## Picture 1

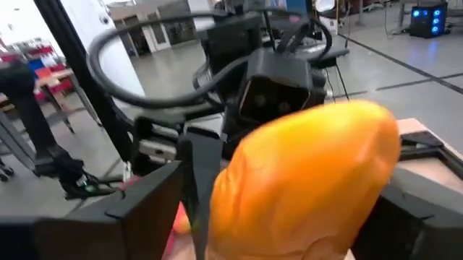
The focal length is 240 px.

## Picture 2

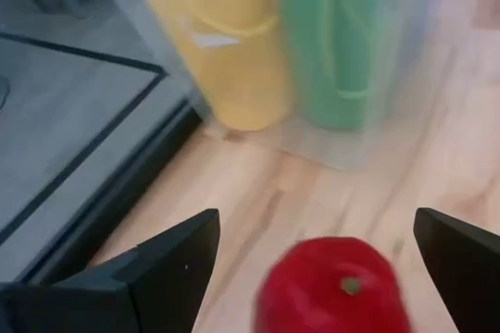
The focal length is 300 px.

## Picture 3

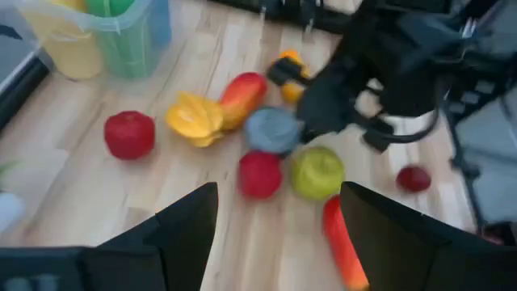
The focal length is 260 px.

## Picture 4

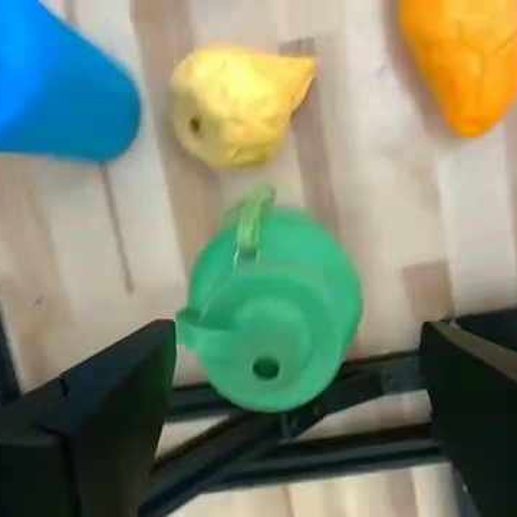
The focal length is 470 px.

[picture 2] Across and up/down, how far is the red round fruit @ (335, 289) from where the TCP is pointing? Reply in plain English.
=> Aligning the claw with the red round fruit @ (335, 289) in the end effector's frame takes 0.5 cm right and 2.3 cm down.
